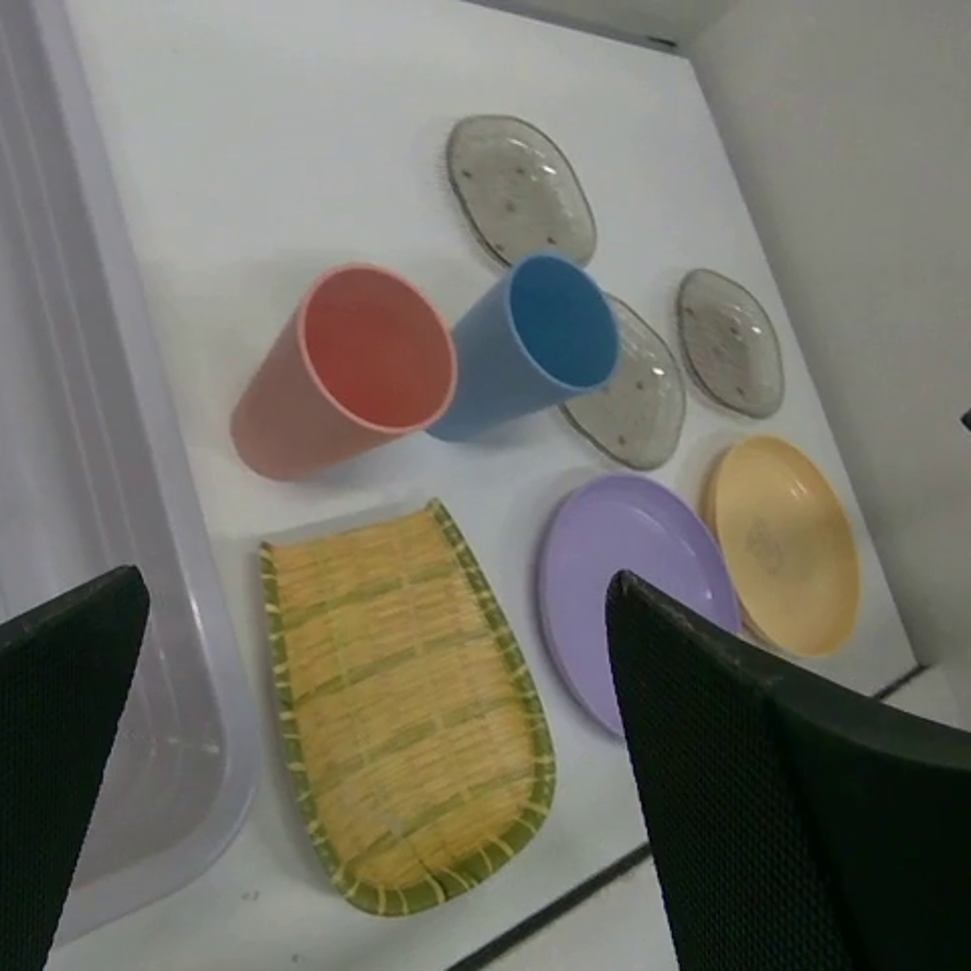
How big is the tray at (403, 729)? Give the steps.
Actual size ≈ 20.9 cm
Opposite edges: (363, 524), (456, 897)
Apparent size = √((456 - 363)² + (897 - 524)²) = 384 px
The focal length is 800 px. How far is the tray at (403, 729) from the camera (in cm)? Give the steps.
Depth = focal length · actual size / apparent size = 800 · 20.9 / 384 = 43.5 cm
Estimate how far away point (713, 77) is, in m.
0.888
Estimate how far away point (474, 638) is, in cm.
48.7
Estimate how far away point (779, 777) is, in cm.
7.9
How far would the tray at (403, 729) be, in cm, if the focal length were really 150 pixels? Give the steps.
Depth = focal length · actual size / apparent size = 150 · 20.9 / 384 = 8.2 cm
